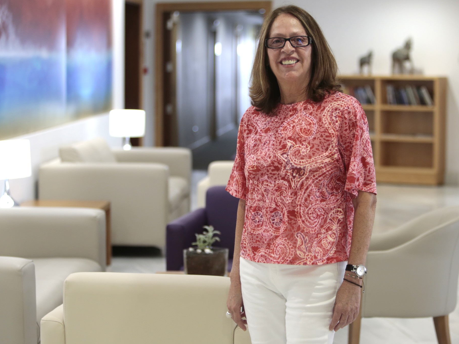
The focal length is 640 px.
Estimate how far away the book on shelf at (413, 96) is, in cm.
878.1
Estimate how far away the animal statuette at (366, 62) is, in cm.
879.7
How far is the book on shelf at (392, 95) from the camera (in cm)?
888.3
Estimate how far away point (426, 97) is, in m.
8.68
